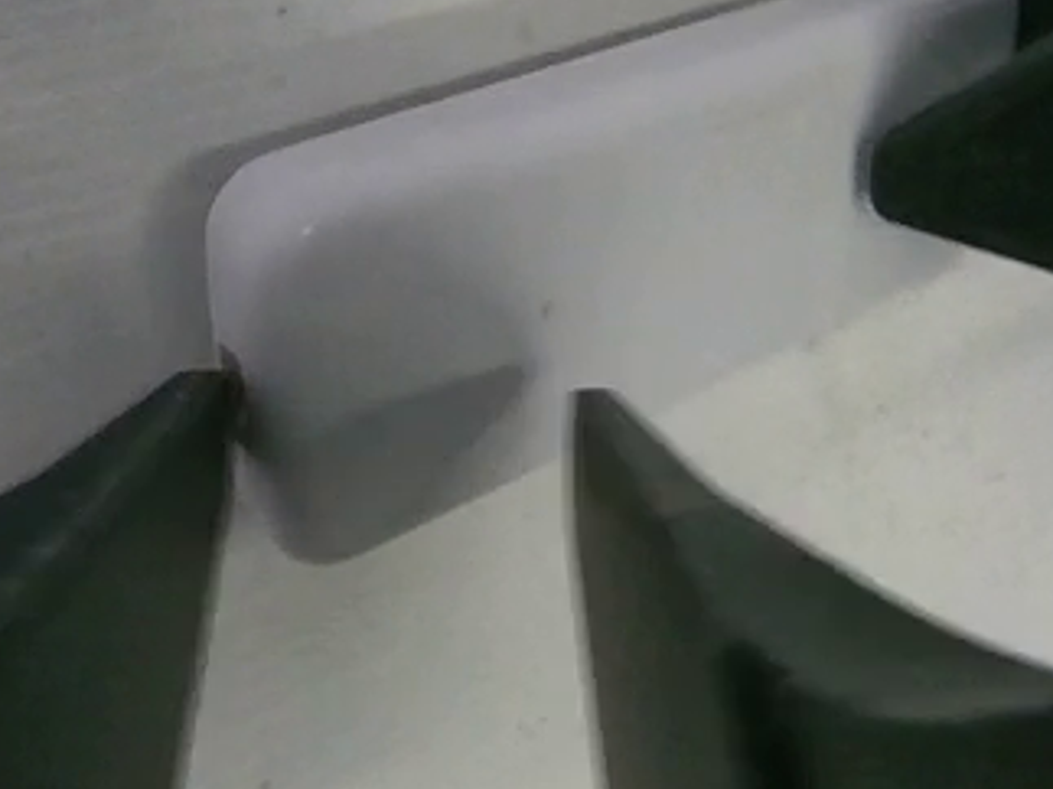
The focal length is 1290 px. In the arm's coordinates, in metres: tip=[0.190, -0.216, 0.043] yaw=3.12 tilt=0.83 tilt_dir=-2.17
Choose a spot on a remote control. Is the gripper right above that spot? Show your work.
Remote control: pixel (640, 184)
Going straight down, the gripper lands at: (376, 399)
Error right in the image ≈ 0.036 m
Error up in the image ≈ 0.024 m
Image right, in the arm's axes = (cos(yaw), sin(yaw)) = (cos(3.12), sin(3.12)) = (-1.000, 0.022)
Image up, in the arm's axes = (-sin(yaw), cos(yaw)) = (-0.022, -1.000)
Move = error right × image right + error up × image up = 0.036 × (-1.000, 0.022) + 0.024 × (-0.022, -1.000) = (-0.037, -0.023) m
New position = tip + move = (0.190, -0.216) + (-0.037, -0.023) = (0.153, -0.239) m
Length of the move = √((-0.037)² + (-0.023)²) = 0.044 m
Lined up (within 0.02 m)? 0.044 ≥ 0.02, so no
